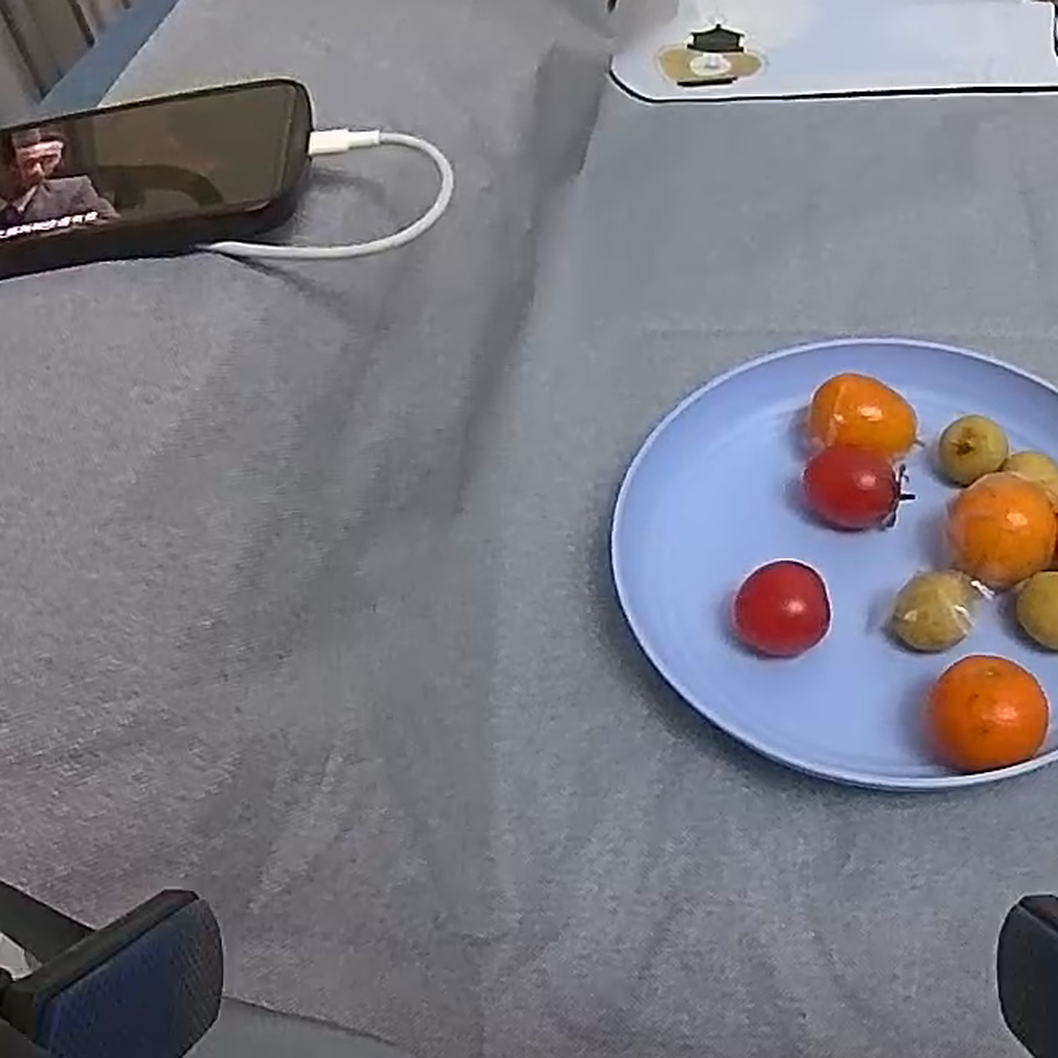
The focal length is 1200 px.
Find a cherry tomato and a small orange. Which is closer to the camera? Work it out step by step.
Cherry tomato: pixel (853, 488), depth: about 40.4 cm
Small orange: pixel (986, 705), depth: about 33.8 cm
Compare the depths: 33.8 < 40.4
Closer to the camera: small orange
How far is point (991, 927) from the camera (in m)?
0.332
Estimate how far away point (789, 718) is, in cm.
37.3
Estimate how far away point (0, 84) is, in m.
0.765
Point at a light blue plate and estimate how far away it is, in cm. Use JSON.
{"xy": [710, 503], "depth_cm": 42.3}
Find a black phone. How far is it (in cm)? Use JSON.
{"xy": [183, 169], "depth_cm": 32.5}
